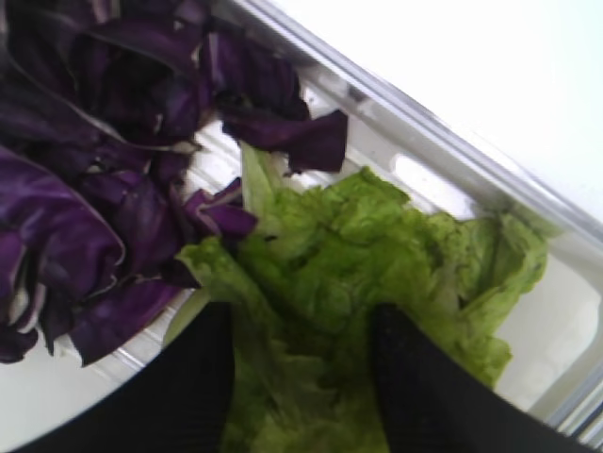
Q1. How far back from the lens is the spot at column 159, row 243 in cm?
A1. Around 13.5 centimeters.

Q2. depth of the spot at column 250, row 193
[cm]
A2. Around 13.3 centimeters.

Q3. Tell me the distance between the spot at column 293, row 142 and the spot at column 159, row 243. [cm]
A3. Around 4.9 centimeters.

Q4. If you measured straight from the spot at column 383, row 291 to the spot at column 330, row 123 with a ruler, what would you get in cm?
A4. Around 4.8 centimeters.

Q5. Estimate the camera's range to the spot at column 330, row 123. [cm]
A5. Around 12.9 centimeters.

Q6. In this picture, how far from the camera is the spot at column 132, row 195 in cm?
A6. Around 13.4 centimeters.

